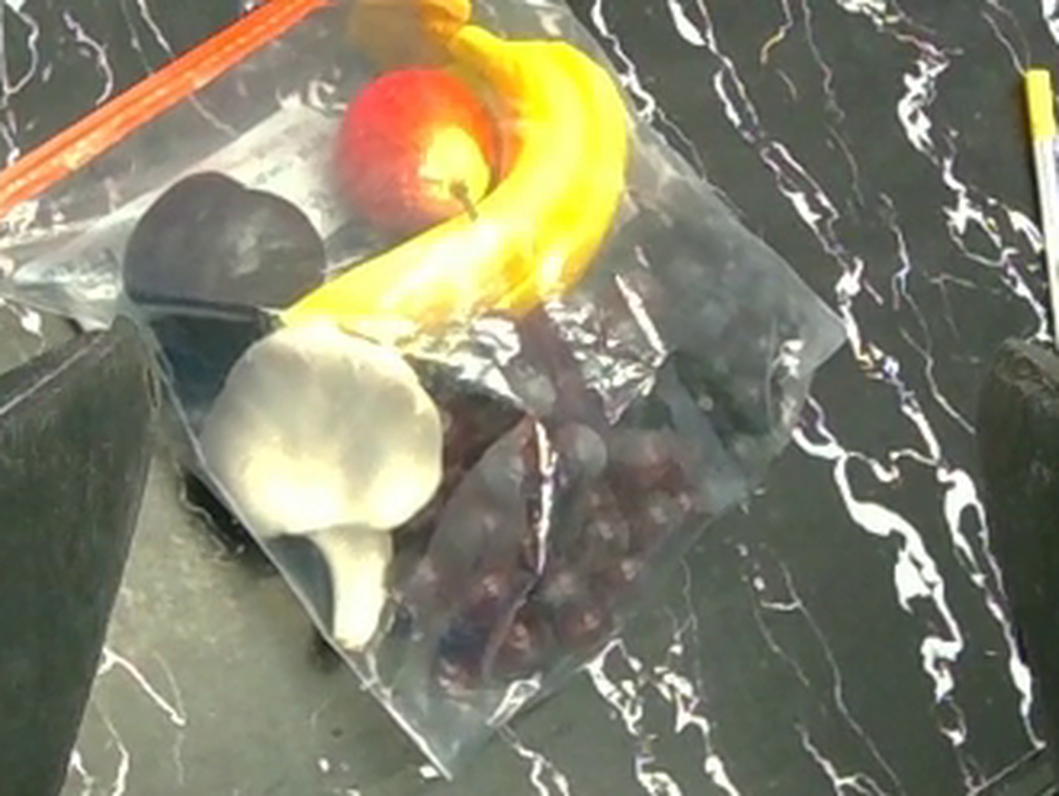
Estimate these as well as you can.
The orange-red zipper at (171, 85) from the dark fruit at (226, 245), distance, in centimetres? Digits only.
7.7
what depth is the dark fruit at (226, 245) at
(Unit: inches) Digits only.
17.8
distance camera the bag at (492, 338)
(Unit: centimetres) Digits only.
44.7
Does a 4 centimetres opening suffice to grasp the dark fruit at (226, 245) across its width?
Nope.
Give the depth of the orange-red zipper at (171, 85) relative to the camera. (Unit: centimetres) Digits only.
49.7
